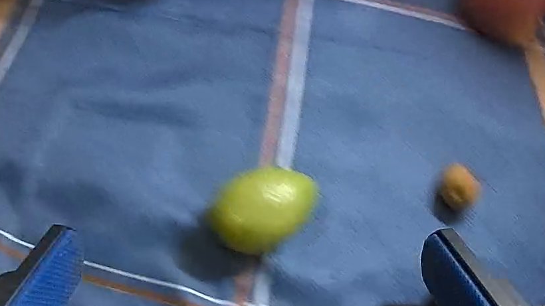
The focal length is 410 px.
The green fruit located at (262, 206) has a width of 49 mm.
